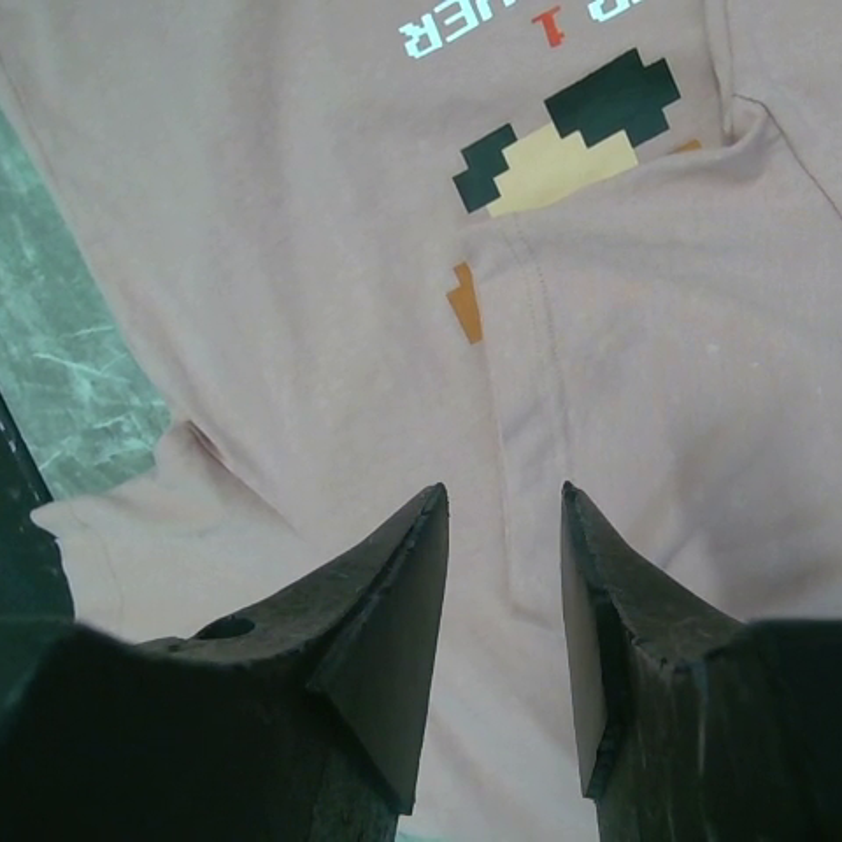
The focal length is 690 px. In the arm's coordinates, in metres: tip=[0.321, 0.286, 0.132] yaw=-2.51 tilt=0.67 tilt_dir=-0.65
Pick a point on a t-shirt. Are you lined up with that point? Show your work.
T-shirt: at (720, 264)
Going straight down, the gripper lands at: (584, 397)
Offset right in the picture ≈ 0.046 m
Offset up in the picture ≈ 0.049 m
Picture right, in the arm's axes = (cos(yaw), sin(yaw)) = (cos(-2.51), sin(-2.51)) = (-0.807, -0.590)
Picture up, in the arm's axes = (-sin(yaw), cos(yaw)) = (0.590, -0.807)
Move = offset right × picture right + offset up × picture up = 0.046 × (-0.807, -0.590) + 0.049 × (0.590, -0.807) = (-0.008, -0.067) m
Goal = tip + move = (0.321, 0.286) + (-0.008, -0.067) = (0.313, 0.219) m
Distance to move = √((-0.008)² + (-0.067)²) = 0.067 m
Lined up (within 0.02 m)? 0.067 ≥ 0.02, so no
